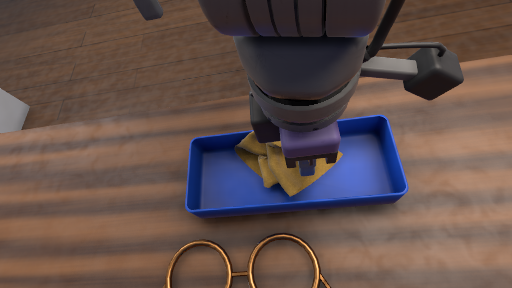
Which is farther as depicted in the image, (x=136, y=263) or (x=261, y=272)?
(x=136, y=263)

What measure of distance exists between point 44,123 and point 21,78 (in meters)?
0.483

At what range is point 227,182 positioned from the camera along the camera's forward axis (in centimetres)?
36.8

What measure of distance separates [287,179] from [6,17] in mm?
2821

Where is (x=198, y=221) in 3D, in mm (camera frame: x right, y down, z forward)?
(-75, 101, 354)

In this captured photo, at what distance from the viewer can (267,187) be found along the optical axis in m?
0.343

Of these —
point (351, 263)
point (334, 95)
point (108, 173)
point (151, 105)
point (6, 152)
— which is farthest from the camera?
point (151, 105)

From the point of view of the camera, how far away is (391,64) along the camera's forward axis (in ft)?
0.544

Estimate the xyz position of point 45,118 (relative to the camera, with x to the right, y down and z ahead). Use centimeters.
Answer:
(-119.0, -14.4, 153.8)

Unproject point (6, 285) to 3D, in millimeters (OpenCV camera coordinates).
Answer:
(-333, 189, 363)

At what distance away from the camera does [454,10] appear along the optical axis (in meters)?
1.354

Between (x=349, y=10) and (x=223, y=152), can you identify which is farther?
(x=223, y=152)

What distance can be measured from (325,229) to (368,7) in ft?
0.914

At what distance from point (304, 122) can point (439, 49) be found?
0.084 meters

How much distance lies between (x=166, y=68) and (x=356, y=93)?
1364 mm

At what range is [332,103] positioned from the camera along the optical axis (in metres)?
0.152

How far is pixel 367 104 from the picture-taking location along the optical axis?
385mm

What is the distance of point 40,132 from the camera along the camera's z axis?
1.558 ft

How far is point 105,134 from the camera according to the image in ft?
1.465

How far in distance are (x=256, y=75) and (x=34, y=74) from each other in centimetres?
215.5

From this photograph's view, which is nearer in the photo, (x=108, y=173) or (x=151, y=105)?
(x=108, y=173)

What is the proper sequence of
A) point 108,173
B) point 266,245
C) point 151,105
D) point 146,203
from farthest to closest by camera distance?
1. point 151,105
2. point 108,173
3. point 146,203
4. point 266,245

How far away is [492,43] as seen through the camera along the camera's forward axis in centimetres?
123.5
